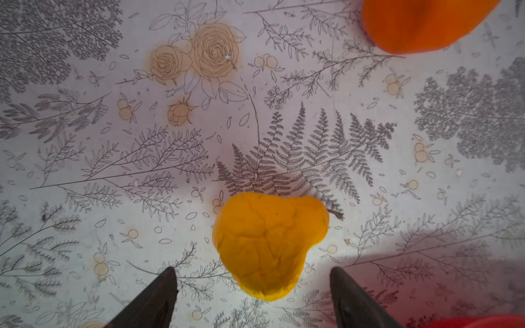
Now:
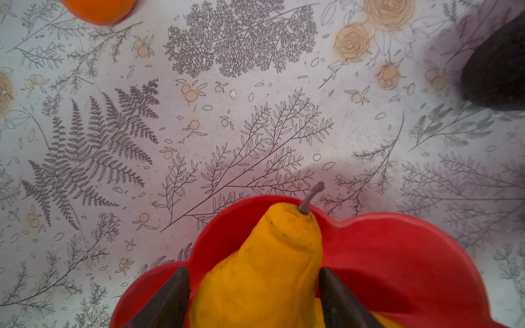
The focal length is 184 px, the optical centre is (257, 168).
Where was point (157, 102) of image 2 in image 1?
[387, 148]
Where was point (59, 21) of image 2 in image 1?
[317, 9]
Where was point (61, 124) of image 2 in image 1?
[281, 123]
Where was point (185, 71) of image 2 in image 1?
[425, 130]
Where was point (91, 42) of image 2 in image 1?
[344, 51]
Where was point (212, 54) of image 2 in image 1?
[457, 126]
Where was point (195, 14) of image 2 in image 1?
[458, 77]
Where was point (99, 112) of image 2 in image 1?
[325, 130]
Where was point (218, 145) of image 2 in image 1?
[426, 213]
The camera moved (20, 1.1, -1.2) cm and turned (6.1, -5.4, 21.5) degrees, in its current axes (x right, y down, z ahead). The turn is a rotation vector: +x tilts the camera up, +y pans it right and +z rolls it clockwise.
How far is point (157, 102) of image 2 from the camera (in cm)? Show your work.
In image 1: (387, 148)
Lens distortion: small
With the camera's turn undone = (387, 148) rotated by (-6.1, 5.4, -21.5) degrees = (397, 115)
Shift in x = 397 - 157 = 240 px
Pixels from centre = 397 - 257 = 140 px
Depth = (focal length * move right - pixels from centre * move ahead) / shift = (184 * 20 - 140 * (-1.2)) / 240 = (3680 - (-168)) / 240 = 3848 / 240 = 16.0 cm
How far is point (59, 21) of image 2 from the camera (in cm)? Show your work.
In image 1: (317, 9)
Lens distortion: small, but non-square pixels can throw off triangulation
Depth by eye: about 16.9 cm
